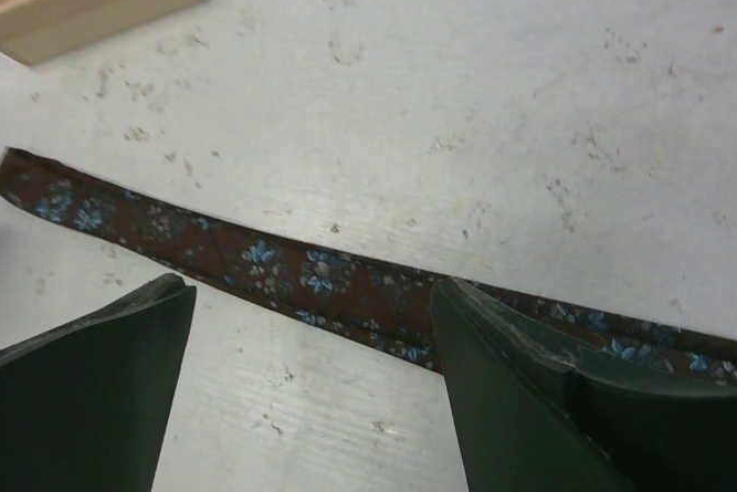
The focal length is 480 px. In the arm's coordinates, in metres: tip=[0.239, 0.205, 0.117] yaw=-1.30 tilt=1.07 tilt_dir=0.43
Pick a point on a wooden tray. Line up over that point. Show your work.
Wooden tray: at (42, 6)
Spot straight below the gripper: (370, 296)
Offset right in the picture ~ -0.208 m
Offset up in the picture ~ 0.188 m
Picture right, in the arm's axes = (cos(yaw), sin(yaw)) = (cos(-1.30), sin(-1.30)) = (0.267, -0.964)
Picture up, in the arm's axes = (-sin(yaw), cos(yaw)) = (0.964, 0.267)
Move = offset right * picture right + offset up * picture up = -0.208 * (0.267, -0.964) + 0.188 * (0.964, 0.267) = (0.126, 0.251) m
Goal = tip + move = (0.239, 0.205) + (0.126, 0.251) = (0.365, 0.456) m
Distance to move = sqrt(0.126**2 + 0.251**2) = 0.281 m
Lined up before the move (within 0.02 m)? 0.281 >= 0.02, so no
